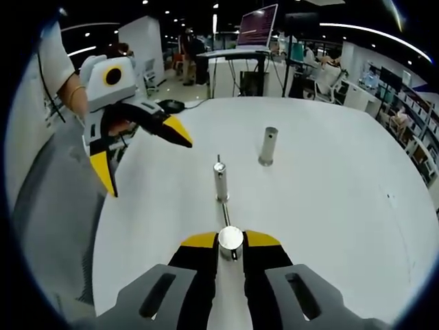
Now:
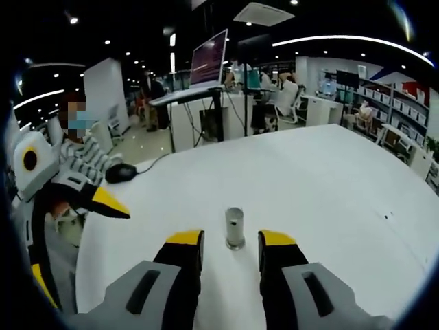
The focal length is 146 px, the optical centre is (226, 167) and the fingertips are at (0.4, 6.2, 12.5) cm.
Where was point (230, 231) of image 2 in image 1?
[265, 146]
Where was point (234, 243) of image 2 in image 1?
[266, 159]
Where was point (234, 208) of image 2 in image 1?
[272, 128]
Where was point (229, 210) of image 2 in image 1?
[268, 129]
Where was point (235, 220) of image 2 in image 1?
[272, 134]
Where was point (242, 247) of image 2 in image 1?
[270, 165]
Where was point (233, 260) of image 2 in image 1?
[262, 174]
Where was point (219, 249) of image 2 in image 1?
[251, 165]
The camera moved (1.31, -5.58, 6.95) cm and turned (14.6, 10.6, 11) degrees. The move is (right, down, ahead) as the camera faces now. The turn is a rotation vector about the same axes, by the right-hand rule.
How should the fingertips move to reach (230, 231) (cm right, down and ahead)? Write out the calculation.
Match in image 1: (265, 146)
Lens distortion: too large to triangulate
Depth by eye ≈ 15.3 cm
Right of the camera ≈ 0.4 cm
Down from the camera ≈ 7.2 cm
Offset = (right, down, depth) − fingertips = (0.4, 7.2, 15.3) − (0.4, 6.2, 12.5) = (0.0, 1.0, 2.8) cm
Between the fingers? no
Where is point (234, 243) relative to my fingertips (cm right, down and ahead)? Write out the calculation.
Match in image 1: (266, 159)
Lens distortion: too large to triangulate
Depth by eye ≈ 16.6 cm
Right of the camera ≈ 1.0 cm
Down from the camera ≈ 9.5 cm
Offset = (right, down, depth) − fingertips = (1.0, 9.5, 16.6) − (0.4, 6.2, 12.5) = (0.6, 3.3, 4.1) cm
Between the fingers? no
